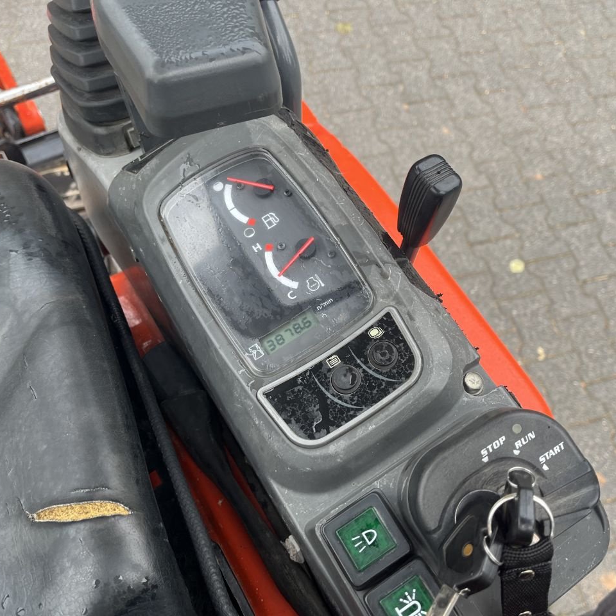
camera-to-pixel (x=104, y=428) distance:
21.9 in
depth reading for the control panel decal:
22.7 in
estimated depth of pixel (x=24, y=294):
23.4 in
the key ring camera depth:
19.3 in
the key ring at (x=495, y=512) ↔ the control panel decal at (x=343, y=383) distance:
5.0 in
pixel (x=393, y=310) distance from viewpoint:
23.3 in
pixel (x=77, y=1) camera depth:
25.3 in
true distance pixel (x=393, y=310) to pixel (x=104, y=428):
7.1 in
